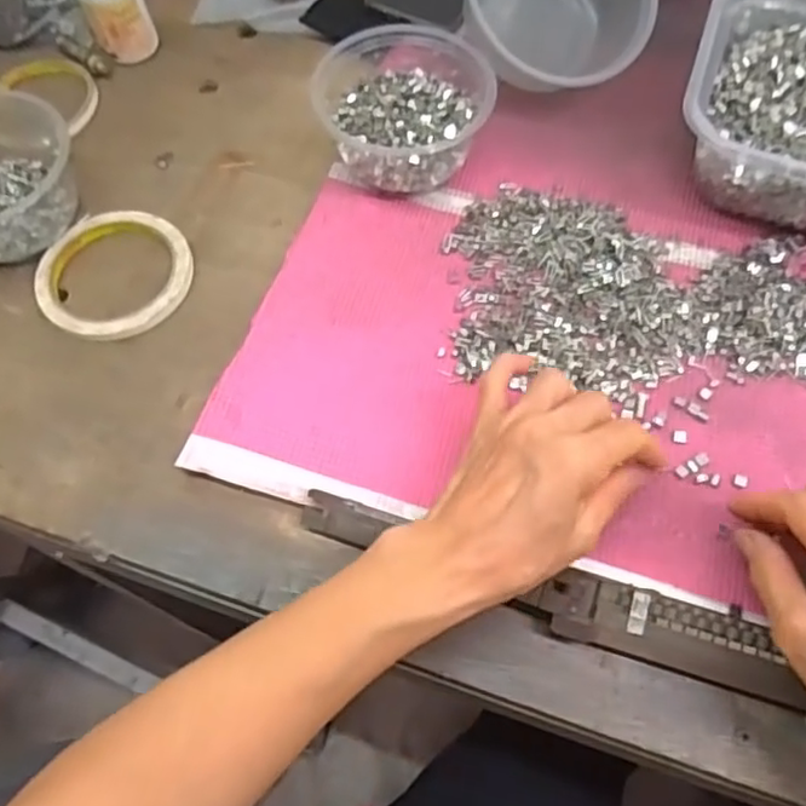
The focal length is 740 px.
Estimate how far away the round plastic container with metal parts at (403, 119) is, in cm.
50.8
